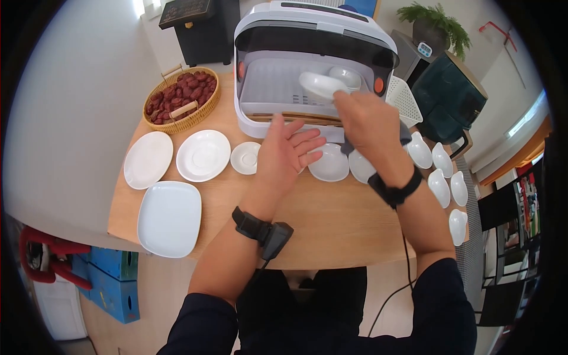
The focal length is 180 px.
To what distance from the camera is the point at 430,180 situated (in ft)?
1.270

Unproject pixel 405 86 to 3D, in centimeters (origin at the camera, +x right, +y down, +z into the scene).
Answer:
(43.2, -31.7, 45.4)

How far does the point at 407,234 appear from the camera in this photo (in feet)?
0.882

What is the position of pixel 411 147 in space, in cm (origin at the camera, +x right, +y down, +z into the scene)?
(39.5, -9.5, 43.7)

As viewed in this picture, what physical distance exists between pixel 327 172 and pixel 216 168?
9.75 inches

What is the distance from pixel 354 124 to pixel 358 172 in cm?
18.6

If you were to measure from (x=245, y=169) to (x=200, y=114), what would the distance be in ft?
0.716

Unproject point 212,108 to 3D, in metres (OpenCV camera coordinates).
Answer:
(-0.196, -0.206, 0.473)

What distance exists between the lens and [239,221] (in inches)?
11.40

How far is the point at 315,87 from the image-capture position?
0.316m

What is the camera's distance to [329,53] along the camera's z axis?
43.0 centimetres

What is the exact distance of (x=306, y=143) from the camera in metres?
0.344

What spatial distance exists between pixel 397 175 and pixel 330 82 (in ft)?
0.708

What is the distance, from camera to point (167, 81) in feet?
1.621

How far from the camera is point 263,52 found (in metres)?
0.479

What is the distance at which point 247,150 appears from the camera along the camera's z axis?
415 mm

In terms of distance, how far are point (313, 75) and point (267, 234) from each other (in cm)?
30.8
